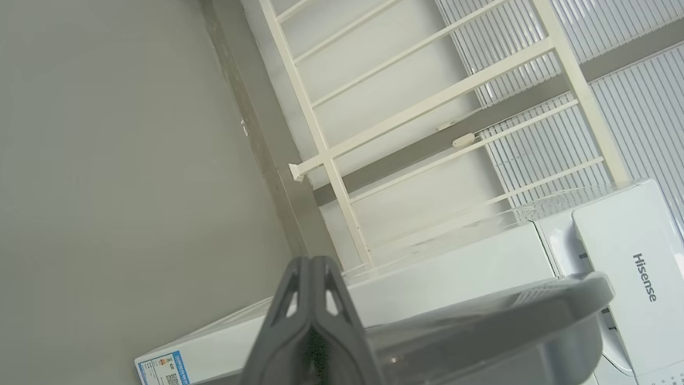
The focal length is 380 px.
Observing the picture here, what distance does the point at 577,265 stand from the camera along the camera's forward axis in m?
0.419

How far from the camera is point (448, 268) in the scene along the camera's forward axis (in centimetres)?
44.5

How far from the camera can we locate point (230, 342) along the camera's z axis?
1.730 ft

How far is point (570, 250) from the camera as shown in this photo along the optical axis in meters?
0.422

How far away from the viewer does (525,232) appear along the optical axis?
1.401 feet

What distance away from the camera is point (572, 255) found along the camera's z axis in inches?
16.59

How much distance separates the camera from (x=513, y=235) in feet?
1.408
